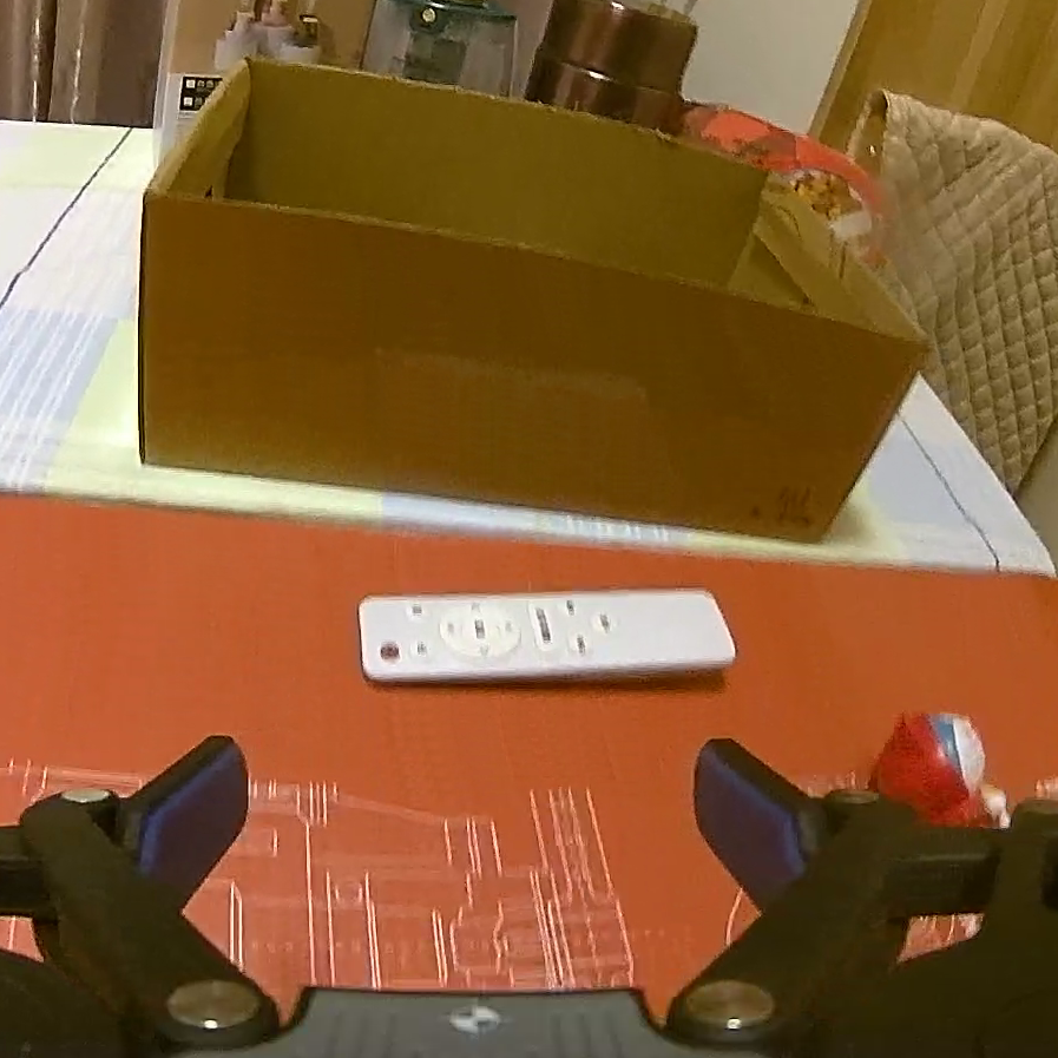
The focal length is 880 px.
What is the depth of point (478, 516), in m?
0.395
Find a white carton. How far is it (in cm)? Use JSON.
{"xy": [273, 25], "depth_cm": 49.8}
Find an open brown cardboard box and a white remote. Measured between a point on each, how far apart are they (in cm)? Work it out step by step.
Open brown cardboard box: at (497, 356), depth: about 34.2 cm
White remote: at (546, 639), depth: about 33.2 cm
Offset across the image: about 11.1 cm
Depth offset = 34.2 - 33.2 = 1.0 cm
Total distance = sqrt(offset across the image^2 + depth offset^2) = sqrt(11.1^2 + 1.0^2) = 11.1 cm
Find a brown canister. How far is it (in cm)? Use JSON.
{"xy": [621, 50], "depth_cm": 54.9}
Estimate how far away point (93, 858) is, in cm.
8.3
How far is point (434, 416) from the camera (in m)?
0.362
